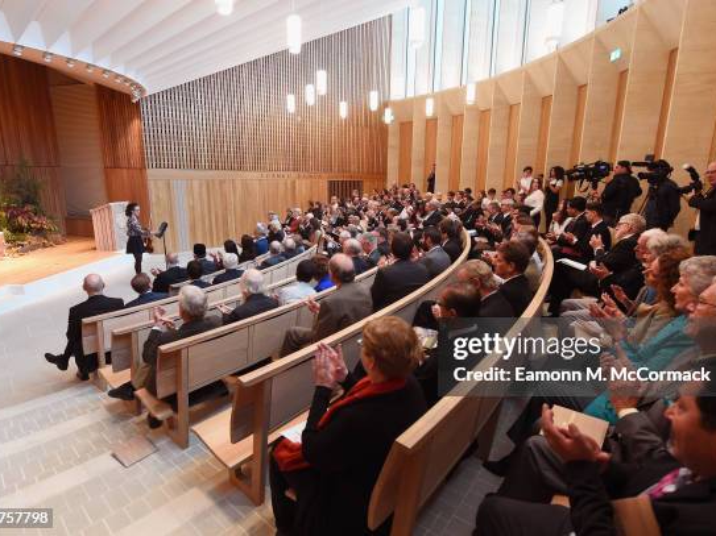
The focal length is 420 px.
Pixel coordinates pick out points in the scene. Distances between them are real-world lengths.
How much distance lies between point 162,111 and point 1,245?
4.93 metres

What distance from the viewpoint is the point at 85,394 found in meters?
3.70

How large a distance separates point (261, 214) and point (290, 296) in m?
10.4

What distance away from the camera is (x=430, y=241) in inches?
190

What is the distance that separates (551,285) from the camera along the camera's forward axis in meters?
4.26

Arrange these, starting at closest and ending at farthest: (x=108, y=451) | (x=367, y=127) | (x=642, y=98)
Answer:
(x=108, y=451), (x=642, y=98), (x=367, y=127)

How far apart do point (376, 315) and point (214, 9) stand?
631cm

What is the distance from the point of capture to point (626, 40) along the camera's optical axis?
21.1 feet

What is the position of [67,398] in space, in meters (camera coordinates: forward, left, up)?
(3.64, 2.51, -1.13)

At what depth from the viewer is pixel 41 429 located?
3.12 meters

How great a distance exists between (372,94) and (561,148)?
6.48 metres

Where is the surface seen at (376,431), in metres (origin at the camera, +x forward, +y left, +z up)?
(1.53, -0.07, -0.60)

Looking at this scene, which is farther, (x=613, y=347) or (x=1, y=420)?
(x=1, y=420)

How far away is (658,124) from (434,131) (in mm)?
9059

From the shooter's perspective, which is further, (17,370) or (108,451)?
(17,370)

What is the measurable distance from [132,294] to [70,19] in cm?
433

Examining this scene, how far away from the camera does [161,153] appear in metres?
11.3

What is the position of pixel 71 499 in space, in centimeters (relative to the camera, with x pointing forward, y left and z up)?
(233, 158, -129)

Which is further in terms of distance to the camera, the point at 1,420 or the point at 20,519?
the point at 1,420

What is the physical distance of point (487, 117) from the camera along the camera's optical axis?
1197cm

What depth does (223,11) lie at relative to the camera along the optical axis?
164 inches

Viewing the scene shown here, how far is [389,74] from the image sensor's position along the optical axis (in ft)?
52.2

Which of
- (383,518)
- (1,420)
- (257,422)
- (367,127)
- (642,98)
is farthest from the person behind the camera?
(367,127)
